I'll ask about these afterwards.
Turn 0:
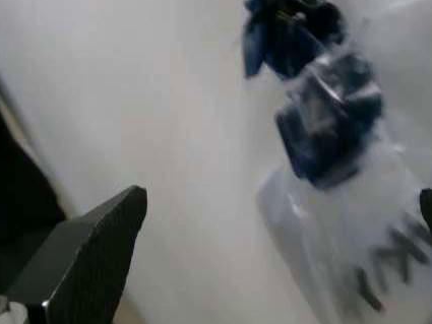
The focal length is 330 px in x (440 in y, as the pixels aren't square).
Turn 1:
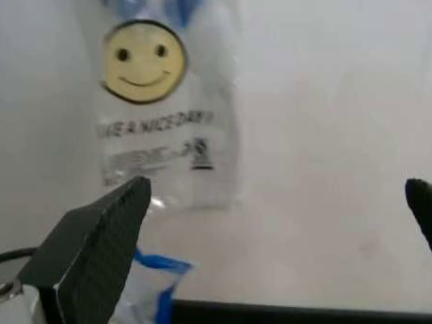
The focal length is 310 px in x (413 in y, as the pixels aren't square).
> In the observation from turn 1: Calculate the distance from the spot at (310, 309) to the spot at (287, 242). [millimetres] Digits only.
122
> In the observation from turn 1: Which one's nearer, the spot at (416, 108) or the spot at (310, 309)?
spot at (416, 108)
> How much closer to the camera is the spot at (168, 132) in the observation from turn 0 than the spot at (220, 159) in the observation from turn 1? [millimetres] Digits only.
111
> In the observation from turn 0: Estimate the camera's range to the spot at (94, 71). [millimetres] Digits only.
481
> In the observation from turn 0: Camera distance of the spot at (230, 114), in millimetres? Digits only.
310
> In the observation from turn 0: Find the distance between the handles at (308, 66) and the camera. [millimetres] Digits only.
189
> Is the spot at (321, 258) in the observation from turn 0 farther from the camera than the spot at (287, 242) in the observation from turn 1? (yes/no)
No.
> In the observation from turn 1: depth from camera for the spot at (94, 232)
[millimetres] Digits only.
85
